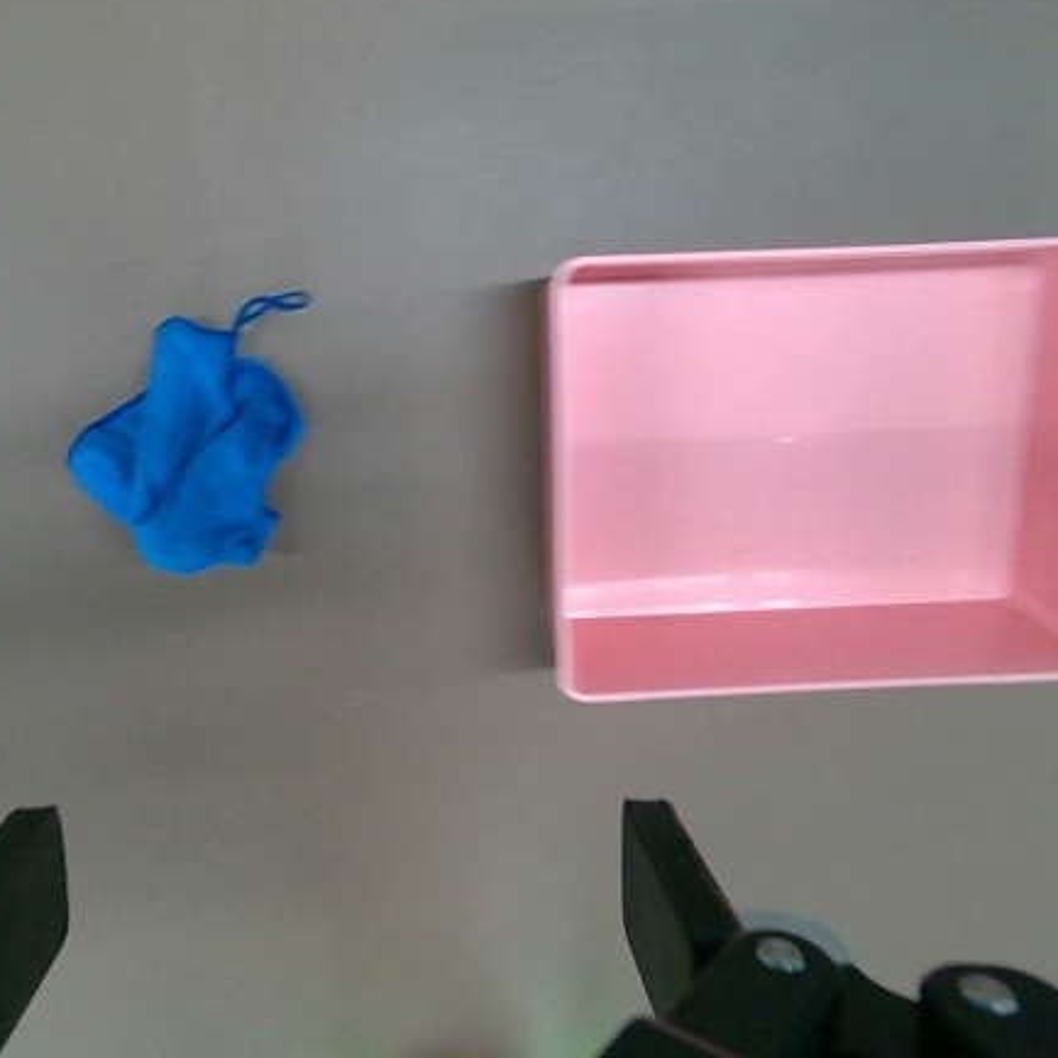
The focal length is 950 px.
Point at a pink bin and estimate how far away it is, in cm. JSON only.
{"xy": [849, 465], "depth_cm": 58.9}
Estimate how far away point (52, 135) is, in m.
0.554
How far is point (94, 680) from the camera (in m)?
0.629
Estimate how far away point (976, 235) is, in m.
0.560
